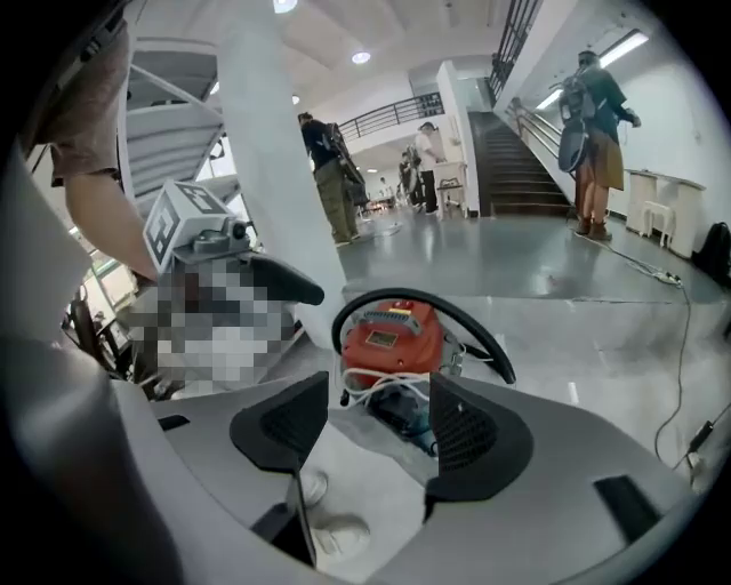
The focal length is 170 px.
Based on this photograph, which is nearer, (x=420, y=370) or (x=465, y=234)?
(x=420, y=370)

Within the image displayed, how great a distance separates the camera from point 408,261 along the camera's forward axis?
110.2 cm

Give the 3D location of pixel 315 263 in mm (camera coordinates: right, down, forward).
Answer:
(-270, -127, 782)

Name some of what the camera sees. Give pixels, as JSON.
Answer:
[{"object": "white cord", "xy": [377, 383]}]

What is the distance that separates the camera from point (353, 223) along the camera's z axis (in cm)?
202.2

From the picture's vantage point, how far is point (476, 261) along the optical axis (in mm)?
887

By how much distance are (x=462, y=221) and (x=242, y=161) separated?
7.010 ft

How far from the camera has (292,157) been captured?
0.580 metres

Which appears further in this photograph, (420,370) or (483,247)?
(483,247)

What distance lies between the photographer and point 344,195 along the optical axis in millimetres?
1770

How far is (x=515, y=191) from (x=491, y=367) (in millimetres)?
2586

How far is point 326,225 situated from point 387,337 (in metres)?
0.660

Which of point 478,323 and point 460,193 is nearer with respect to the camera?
point 478,323

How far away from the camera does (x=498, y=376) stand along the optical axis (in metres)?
0.578

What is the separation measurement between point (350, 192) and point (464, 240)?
4.571 ft

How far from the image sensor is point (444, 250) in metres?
1.124

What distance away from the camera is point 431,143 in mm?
2377

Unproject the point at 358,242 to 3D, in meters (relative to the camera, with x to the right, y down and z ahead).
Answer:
(-0.171, -0.536, 1.900)
